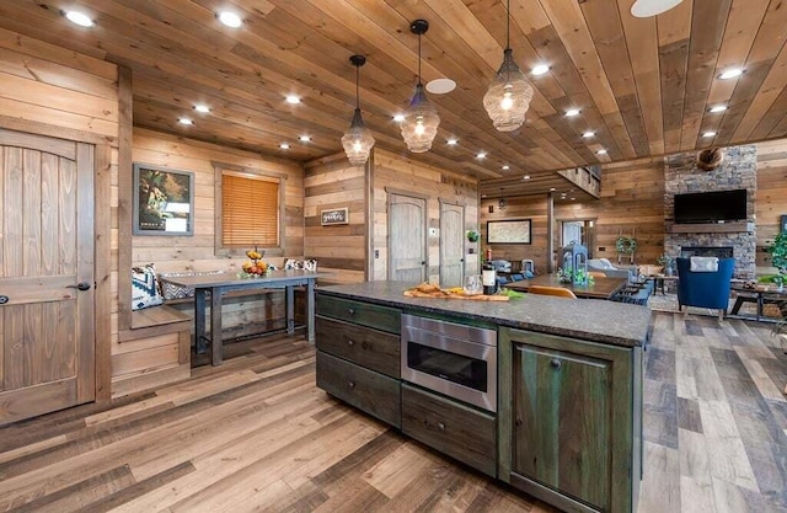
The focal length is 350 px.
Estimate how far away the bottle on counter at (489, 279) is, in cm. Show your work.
Opposite edges: (488, 261), (490, 295)
True size: about 21.8 cm
Size in the image = sqrt((490 - 488)^2 + (295 - 261)^2) = 34 px
Distance = focal length * true size / size in the image = 350 * 21.8 / 34 = 224.4 cm
